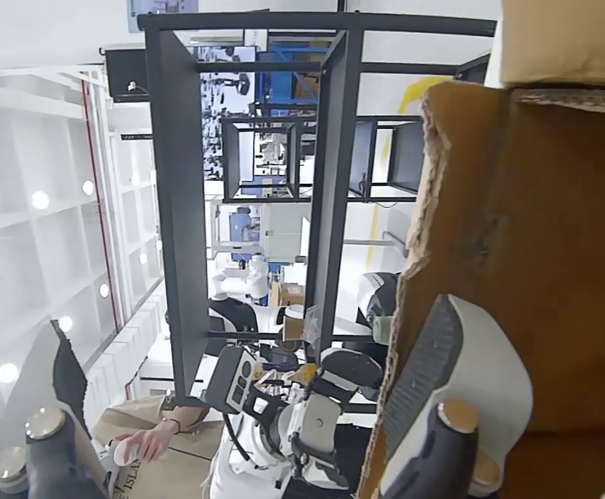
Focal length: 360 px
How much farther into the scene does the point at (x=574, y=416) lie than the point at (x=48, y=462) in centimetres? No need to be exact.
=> 21
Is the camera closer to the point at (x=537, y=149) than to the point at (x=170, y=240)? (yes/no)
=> yes
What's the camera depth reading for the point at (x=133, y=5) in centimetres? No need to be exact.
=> 307
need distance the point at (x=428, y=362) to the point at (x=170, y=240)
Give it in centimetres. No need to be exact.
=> 64
